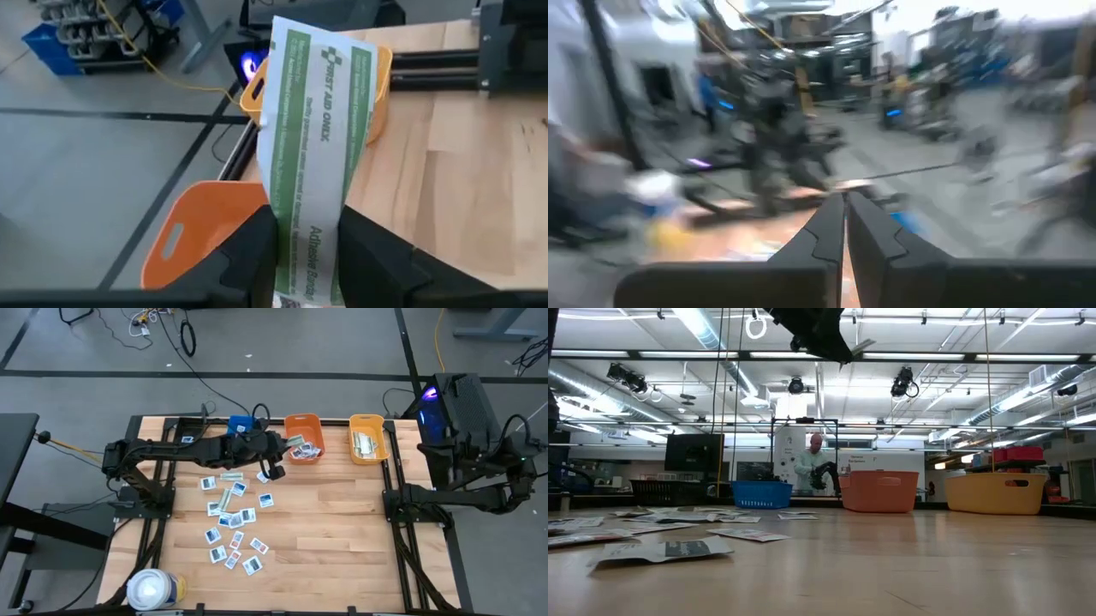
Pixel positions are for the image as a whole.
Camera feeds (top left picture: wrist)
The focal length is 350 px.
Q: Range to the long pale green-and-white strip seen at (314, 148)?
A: 9.5 centimetres
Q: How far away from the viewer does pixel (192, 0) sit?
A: 260.1 centimetres
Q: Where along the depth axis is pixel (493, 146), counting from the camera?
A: 41.9 centimetres
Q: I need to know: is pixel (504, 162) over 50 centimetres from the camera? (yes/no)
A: no
